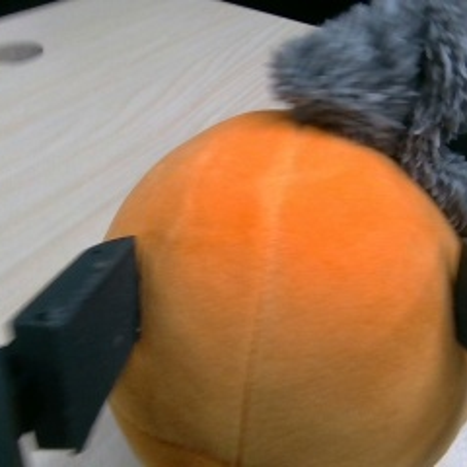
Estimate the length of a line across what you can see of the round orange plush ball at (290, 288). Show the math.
True span ≈ 6.5 cm
Endpoints: (141, 288), (450, 288)
Apparent span = 450 − 141 = 309 px
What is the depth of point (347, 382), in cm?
7.9
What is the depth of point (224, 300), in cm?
8.0
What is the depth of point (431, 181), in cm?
11.4
